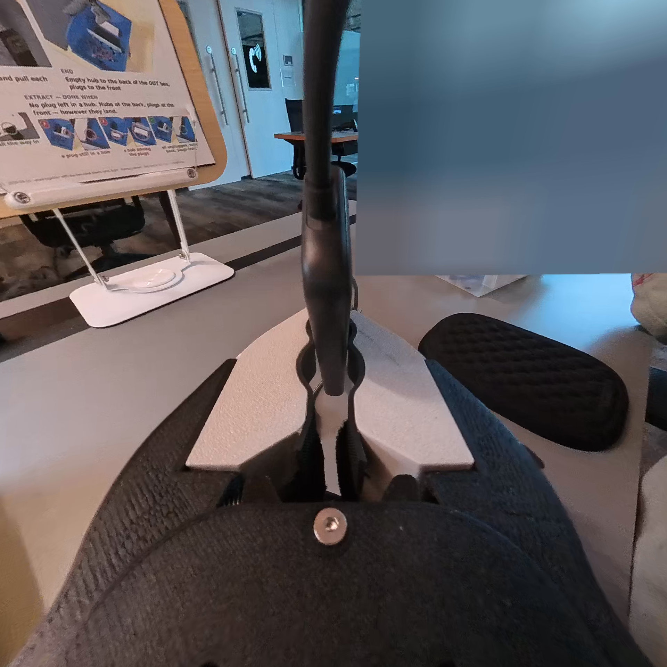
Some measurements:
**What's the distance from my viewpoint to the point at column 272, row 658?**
That's 3.7 cm.

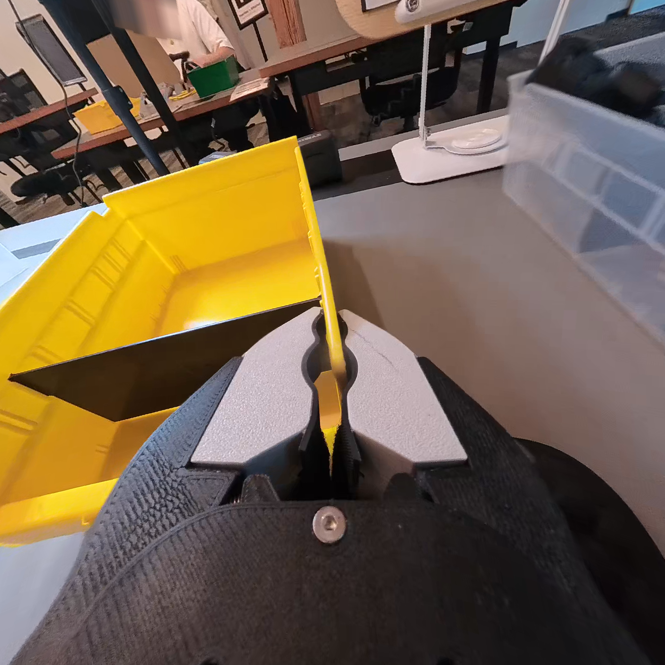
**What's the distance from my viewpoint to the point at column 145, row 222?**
That's 30.7 cm.

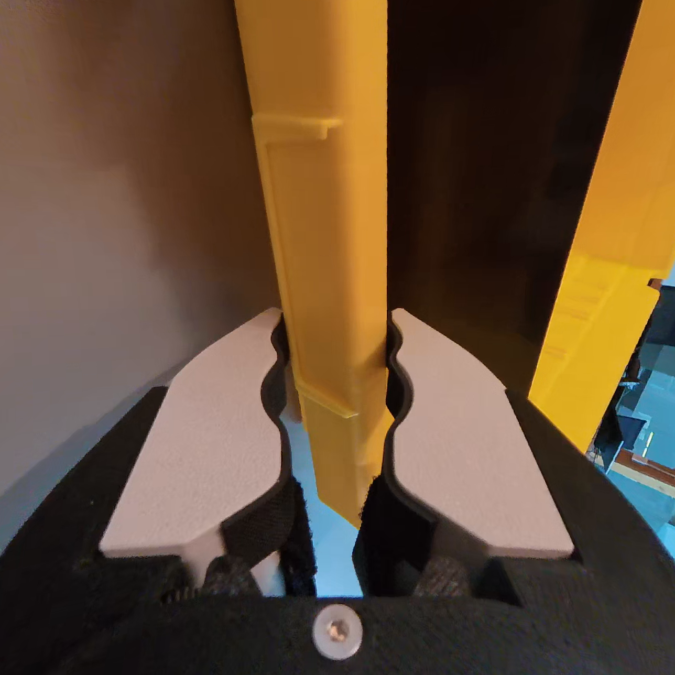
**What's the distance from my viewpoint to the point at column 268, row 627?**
That's 5.0 cm.

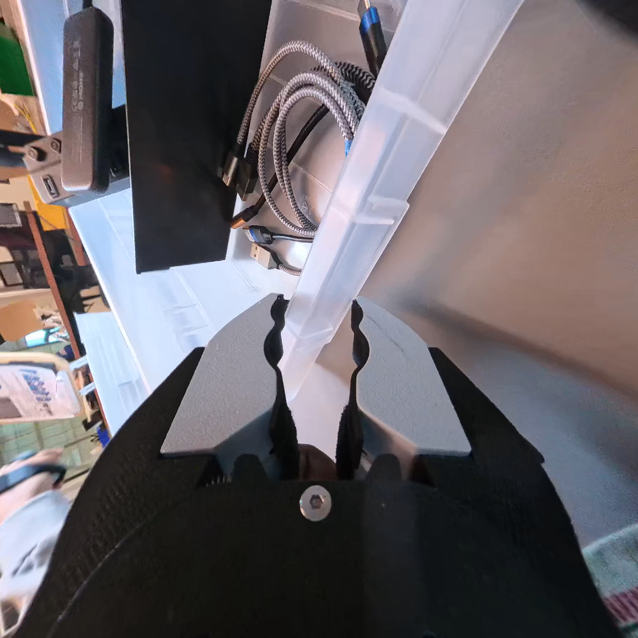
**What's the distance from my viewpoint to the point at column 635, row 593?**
That's 9.8 cm.

